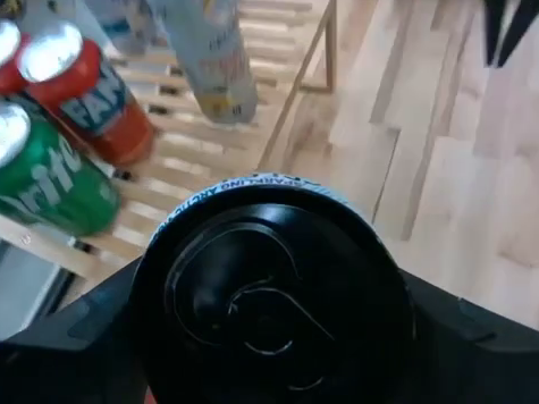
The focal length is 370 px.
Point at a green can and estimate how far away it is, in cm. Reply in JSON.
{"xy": [25, 165], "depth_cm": 24.5}
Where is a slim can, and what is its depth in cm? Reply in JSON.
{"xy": [114, 17], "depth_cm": 38.9}
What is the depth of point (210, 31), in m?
0.26
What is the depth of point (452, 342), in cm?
6.3
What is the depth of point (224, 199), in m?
0.08
